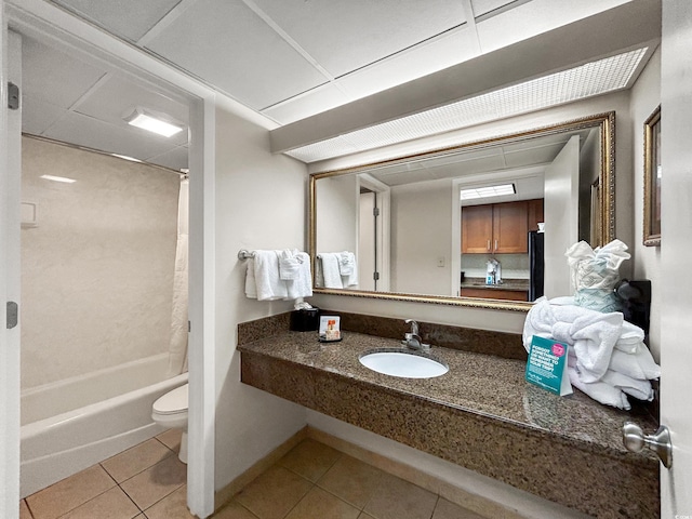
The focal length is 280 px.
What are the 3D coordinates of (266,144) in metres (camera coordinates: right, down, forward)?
(-0.48, -0.70, 1.67)

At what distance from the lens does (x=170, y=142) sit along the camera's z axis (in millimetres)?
1960

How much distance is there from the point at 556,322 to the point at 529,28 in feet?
3.51

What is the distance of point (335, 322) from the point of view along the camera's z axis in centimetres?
162

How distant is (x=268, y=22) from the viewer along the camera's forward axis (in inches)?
38.4

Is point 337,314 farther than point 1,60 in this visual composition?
Yes

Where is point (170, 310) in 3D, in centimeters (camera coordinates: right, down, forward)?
(-173, 51, 271)

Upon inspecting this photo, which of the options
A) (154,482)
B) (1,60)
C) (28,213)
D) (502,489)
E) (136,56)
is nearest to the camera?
(1,60)

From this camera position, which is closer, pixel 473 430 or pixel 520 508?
pixel 473 430

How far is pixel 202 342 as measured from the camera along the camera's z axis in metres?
1.37

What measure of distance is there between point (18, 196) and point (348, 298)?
1.53 m

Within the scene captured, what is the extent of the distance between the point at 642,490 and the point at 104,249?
3.26m

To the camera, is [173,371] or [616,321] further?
[173,371]

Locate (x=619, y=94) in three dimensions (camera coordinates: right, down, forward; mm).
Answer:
(1087, -656, 1098)

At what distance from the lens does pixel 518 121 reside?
1.31 meters

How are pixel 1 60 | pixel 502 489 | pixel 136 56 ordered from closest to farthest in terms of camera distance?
pixel 1 60 < pixel 136 56 < pixel 502 489

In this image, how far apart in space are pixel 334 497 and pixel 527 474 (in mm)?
1104

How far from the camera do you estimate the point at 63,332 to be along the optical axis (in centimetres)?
210

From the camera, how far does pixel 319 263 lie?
1953 mm

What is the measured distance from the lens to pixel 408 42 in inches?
42.1

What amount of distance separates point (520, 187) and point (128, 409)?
8.97ft

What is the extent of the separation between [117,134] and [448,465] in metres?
2.85

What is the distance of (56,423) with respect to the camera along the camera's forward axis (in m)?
1.58
